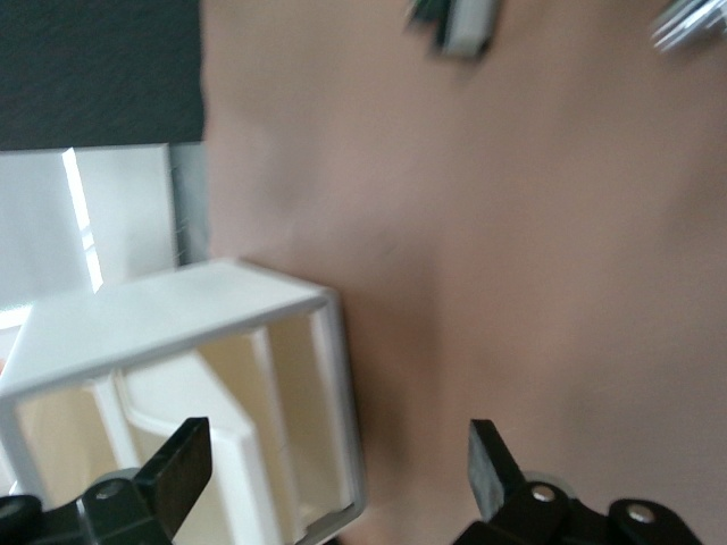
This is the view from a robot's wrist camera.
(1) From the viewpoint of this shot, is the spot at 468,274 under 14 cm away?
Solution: no
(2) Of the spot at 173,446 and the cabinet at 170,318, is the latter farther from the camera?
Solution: yes
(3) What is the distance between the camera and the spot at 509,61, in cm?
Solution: about 25 cm
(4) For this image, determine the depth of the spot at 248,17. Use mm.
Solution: about 509 mm
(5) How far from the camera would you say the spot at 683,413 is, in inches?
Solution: about 8 in
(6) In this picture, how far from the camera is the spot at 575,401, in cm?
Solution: about 26 cm
